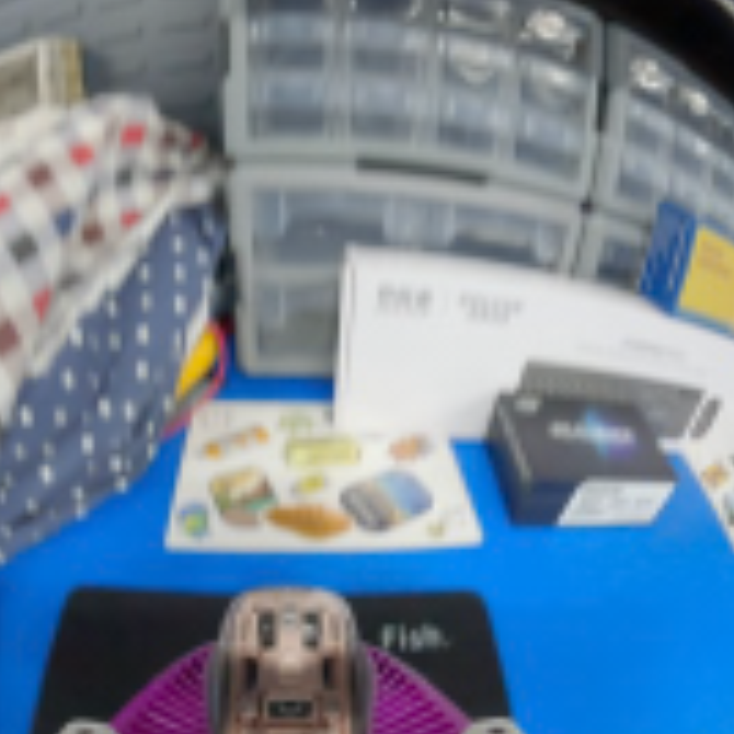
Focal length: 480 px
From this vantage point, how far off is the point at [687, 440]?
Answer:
0.424 metres
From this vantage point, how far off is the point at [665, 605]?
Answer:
0.274 metres
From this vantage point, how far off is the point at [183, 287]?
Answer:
0.325 metres
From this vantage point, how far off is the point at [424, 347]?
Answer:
0.350 metres
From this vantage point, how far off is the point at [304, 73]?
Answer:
0.300 metres
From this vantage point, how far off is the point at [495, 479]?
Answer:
0.364 metres
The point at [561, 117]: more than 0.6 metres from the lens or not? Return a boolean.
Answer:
false
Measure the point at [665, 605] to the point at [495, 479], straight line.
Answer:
0.177 metres
